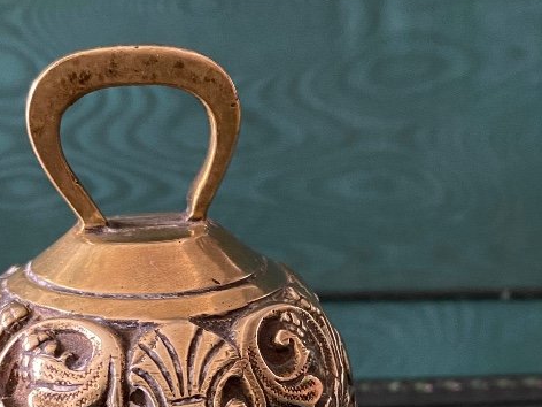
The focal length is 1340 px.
Prompt: Hey, how wide's the bell handle loop? Roughly is fine.
Response: About 0.03 metres

Prompt: Estimate how far from the lens the bell handle loop is. Roughly is fine.
Response: About 0.19 metres

